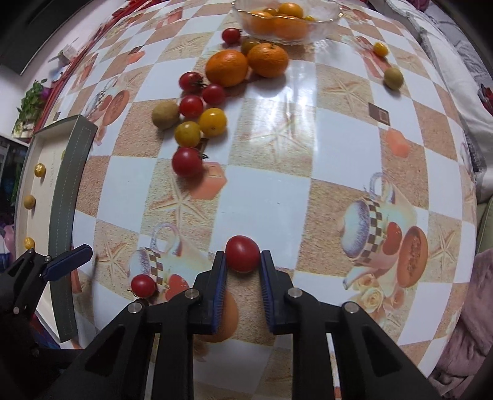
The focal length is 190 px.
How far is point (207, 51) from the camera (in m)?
0.159
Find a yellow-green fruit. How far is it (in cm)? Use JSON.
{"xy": [165, 113], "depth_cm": 13.1}
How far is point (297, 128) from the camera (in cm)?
13.5
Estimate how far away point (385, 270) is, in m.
0.113
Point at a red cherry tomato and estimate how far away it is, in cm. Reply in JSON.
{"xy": [242, 252], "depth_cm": 10.8}
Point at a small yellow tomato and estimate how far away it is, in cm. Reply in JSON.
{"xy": [213, 121], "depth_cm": 12.7}
